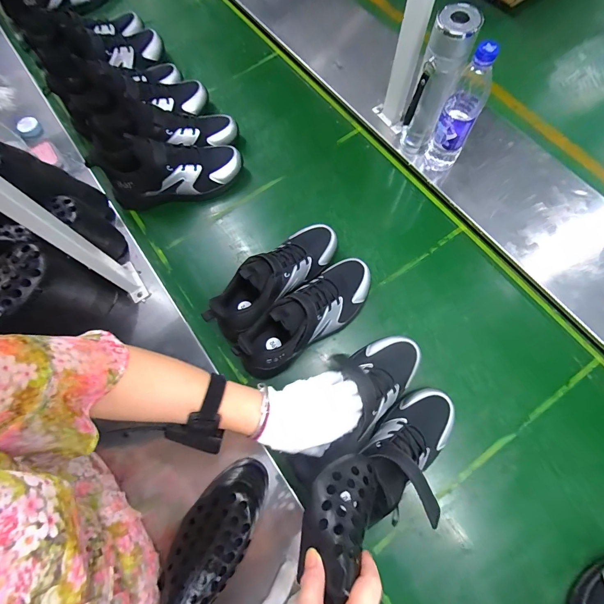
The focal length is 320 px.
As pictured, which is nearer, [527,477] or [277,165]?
[527,477]

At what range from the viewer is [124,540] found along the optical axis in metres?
0.393

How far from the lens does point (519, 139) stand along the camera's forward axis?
0.704 metres

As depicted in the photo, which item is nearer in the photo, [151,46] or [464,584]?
[464,584]

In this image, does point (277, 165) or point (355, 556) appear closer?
point (355, 556)

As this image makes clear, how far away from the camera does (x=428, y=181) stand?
0.707 meters

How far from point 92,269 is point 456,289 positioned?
651 millimetres

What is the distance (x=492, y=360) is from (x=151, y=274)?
66.8 centimetres

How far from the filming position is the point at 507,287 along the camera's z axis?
63.4 cm

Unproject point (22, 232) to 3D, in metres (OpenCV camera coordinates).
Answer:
(-0.409, -0.102, 0.471)

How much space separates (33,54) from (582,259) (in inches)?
49.84

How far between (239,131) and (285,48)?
0.289m

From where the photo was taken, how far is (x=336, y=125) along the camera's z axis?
0.774m

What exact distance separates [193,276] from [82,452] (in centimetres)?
41.7

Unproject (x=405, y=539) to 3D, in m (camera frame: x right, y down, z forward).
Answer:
(0.162, 0.372, 0.505)

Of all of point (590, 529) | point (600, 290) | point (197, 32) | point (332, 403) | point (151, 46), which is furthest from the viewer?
point (197, 32)

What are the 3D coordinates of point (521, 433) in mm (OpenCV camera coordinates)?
(372, 223, 547)

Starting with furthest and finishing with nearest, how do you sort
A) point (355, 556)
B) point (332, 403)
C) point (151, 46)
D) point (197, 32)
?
1. point (197, 32)
2. point (151, 46)
3. point (332, 403)
4. point (355, 556)

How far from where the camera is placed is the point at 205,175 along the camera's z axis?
679mm

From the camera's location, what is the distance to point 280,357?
0.528m

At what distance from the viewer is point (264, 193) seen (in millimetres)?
721

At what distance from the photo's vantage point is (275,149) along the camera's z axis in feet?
2.467

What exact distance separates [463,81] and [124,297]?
2.377 ft
